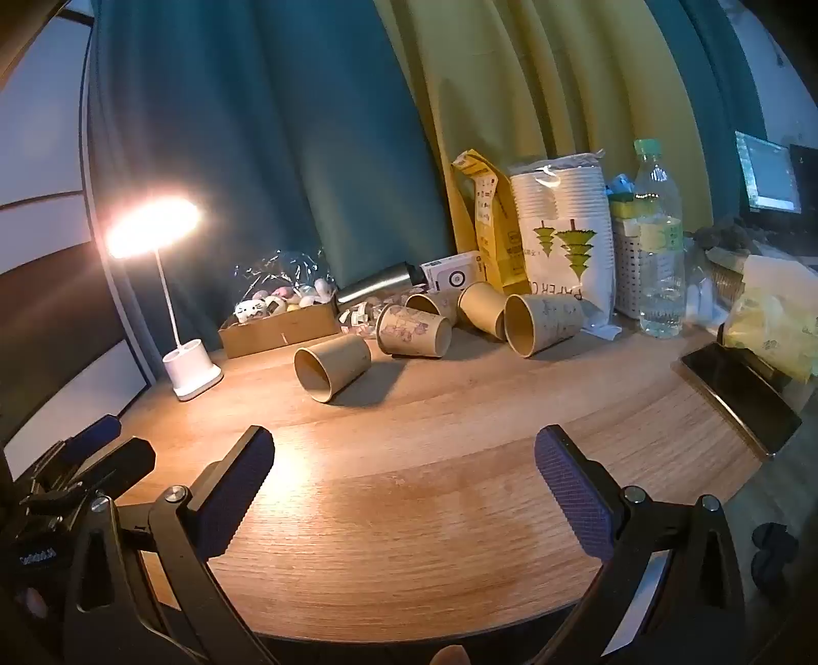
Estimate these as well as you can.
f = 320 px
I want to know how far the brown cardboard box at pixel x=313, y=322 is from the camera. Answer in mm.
580 mm
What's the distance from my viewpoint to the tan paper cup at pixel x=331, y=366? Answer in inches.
14.3 in
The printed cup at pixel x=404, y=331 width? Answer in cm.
6.0 cm
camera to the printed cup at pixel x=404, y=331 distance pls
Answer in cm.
40.7 cm
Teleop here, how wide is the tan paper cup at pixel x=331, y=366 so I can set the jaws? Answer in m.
0.061 m
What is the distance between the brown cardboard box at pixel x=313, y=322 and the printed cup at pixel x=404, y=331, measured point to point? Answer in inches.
9.6 in
